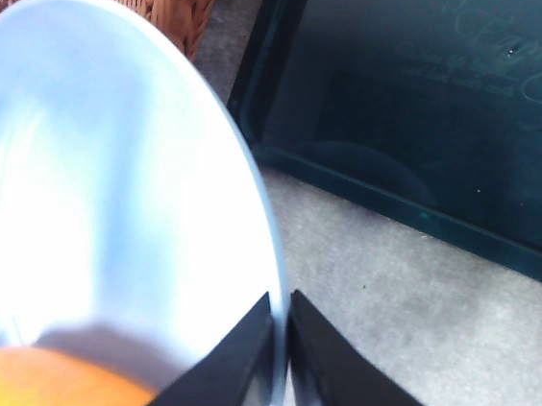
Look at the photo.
The spot at pixel (28, 193) has a depth from the camera of 19.0 centimetres.
By my estimate, the spot at pixel (524, 154) is 17.2 centimetres from the camera.
The spot at pixel (315, 182) appears at a camera distance of 22.3 centimetres.
The distance from the camera to the spot at pixel (112, 110) is 15.2 centimetres.
From the lens, the spot at pixel (455, 377) is about 18.1 centimetres away.
Taking depth into account, the spot at pixel (28, 193) and the spot at pixel (315, 182) are 13.2 centimetres apart.
